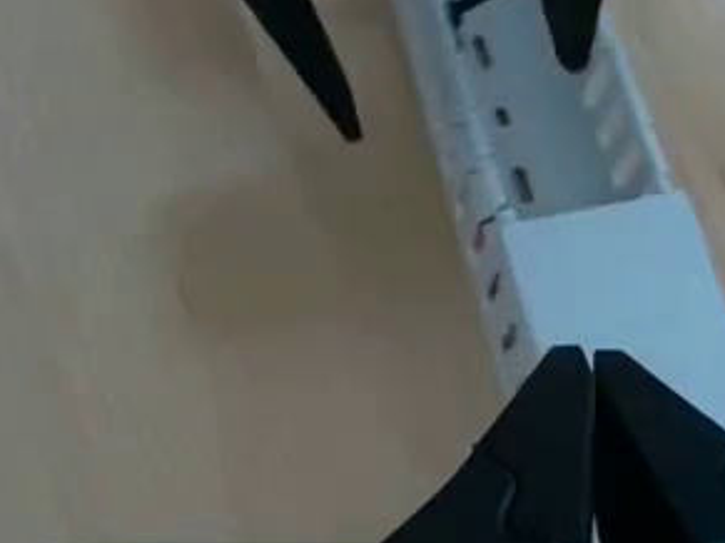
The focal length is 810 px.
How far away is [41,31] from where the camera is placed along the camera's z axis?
0.883 ft

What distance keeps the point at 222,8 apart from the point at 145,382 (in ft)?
0.41

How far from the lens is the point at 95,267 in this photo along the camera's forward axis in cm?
24.2

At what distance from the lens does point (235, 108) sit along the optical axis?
0.852 feet

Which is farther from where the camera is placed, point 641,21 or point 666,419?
point 641,21

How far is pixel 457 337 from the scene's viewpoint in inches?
9.21

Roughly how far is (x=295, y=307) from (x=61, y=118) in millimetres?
92

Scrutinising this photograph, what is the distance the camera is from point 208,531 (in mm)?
216

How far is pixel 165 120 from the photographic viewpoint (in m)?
0.26

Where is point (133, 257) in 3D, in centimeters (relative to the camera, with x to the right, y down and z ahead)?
(-6.3, -0.4, 24.3)

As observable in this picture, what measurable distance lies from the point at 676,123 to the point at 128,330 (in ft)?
0.60

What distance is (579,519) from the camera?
0.06 m

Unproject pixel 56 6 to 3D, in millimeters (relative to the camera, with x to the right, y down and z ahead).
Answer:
(-95, -84, 273)

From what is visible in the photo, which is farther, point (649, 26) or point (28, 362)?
point (649, 26)

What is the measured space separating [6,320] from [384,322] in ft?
0.33

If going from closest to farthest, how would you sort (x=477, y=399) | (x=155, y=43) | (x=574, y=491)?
(x=574, y=491) < (x=477, y=399) < (x=155, y=43)

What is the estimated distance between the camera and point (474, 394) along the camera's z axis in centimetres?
22.8

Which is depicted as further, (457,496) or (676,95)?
(676,95)

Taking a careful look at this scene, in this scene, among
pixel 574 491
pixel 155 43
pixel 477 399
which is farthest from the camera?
pixel 155 43

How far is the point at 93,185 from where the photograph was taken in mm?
251

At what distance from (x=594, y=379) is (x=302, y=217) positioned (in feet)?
0.54

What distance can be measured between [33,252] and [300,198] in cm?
7.4

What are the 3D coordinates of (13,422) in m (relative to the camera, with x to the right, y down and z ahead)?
(-0.088, 0.039, 0.227)
